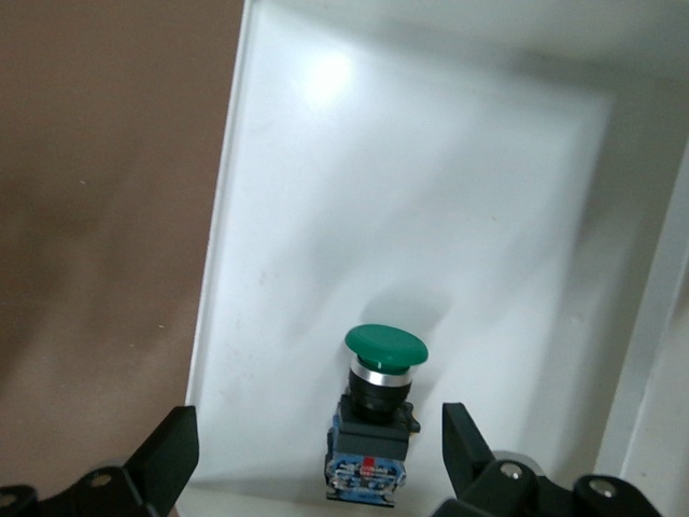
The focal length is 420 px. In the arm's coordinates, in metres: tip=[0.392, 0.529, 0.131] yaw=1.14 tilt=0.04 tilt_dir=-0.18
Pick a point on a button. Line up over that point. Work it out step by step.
Button: at (376, 416)
Going straight down, the gripper lands at: (323, 362)
Gap right in the picture ≈ 0.024 m
Gap up in the picture ≈ -0.013 m
Picture right, in the arm's axes = (cos(yaw), sin(yaw)) = (cos(1.14), sin(1.14)) = (0.418, 0.909)
Picture up, in the arm's axes = (-sin(yaw), cos(yaw)) = (-0.909, 0.418)
Move = gap right × picture right + gap up × picture up = 0.024 × (0.418, 0.909) + (-0.013) × (-0.909, 0.418) = (0.022, 0.016) m
Goal = tip + move = (0.392, 0.529) + (0.022, 0.016) = (0.414, 0.545) m
Distance to move = √(0.022² + 0.016²) = 0.027 m
Lined up before moving (within 0.02 m)? 0.027 ≥ 0.02, so no
